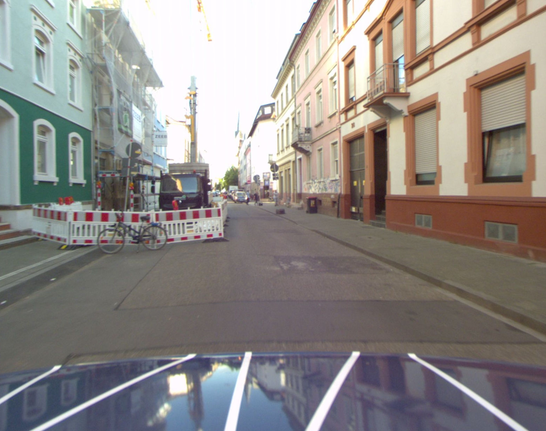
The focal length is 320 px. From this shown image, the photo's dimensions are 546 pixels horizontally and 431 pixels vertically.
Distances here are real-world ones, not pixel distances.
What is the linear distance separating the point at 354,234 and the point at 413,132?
382 centimetres

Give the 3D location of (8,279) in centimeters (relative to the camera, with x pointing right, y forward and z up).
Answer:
(-512, 586, -123)

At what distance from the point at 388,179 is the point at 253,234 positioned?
5265 millimetres

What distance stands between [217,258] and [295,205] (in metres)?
17.9

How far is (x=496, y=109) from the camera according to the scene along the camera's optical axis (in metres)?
7.29

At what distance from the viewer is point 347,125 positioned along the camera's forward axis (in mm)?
15051

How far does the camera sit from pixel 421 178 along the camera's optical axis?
10352mm

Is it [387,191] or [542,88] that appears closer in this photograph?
[542,88]

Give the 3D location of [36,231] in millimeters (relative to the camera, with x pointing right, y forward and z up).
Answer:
(-7130, 9065, -485)

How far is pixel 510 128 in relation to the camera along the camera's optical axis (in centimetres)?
700

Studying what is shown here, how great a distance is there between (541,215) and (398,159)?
16.8 ft

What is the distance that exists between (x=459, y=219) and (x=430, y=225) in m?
1.22

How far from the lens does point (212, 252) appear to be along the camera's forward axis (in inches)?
348

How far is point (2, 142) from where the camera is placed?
8521 mm

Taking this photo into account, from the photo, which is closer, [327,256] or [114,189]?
[327,256]

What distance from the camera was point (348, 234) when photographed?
11489 millimetres

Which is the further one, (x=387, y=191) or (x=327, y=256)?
(x=387, y=191)

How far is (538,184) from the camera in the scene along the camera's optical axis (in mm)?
6278

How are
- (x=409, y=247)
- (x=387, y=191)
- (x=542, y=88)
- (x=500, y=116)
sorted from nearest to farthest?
1. (x=542, y=88)
2. (x=500, y=116)
3. (x=409, y=247)
4. (x=387, y=191)

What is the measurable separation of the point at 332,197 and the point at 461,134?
9373 millimetres

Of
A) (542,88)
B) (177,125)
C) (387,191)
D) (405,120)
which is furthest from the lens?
(177,125)

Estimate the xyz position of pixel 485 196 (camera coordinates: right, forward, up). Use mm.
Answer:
(4686, 7483, 441)

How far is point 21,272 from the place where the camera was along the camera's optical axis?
20.8ft
